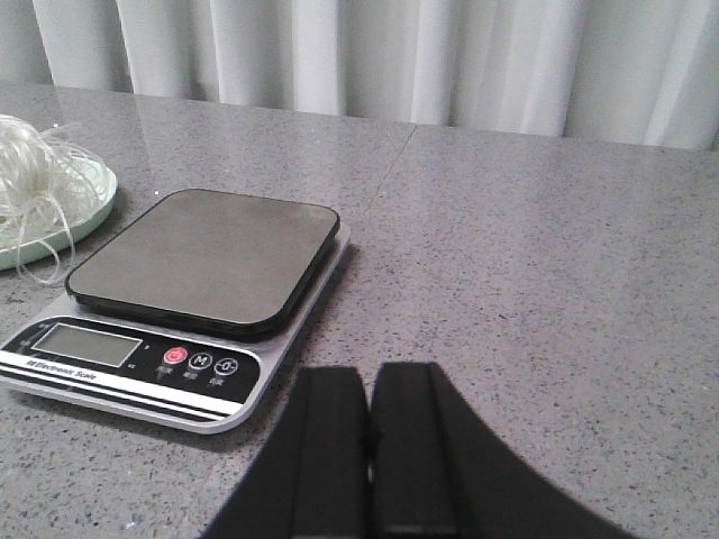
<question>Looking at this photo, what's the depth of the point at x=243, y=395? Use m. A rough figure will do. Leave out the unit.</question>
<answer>0.27</answer>
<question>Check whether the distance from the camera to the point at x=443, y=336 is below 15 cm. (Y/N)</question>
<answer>N</answer>
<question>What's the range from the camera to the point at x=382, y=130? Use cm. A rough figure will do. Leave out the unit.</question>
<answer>65</answer>
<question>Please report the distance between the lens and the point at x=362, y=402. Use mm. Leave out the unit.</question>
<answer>98</answer>
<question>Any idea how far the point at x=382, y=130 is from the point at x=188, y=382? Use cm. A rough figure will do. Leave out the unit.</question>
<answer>44</answer>
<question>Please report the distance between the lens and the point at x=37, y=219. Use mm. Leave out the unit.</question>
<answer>394</answer>
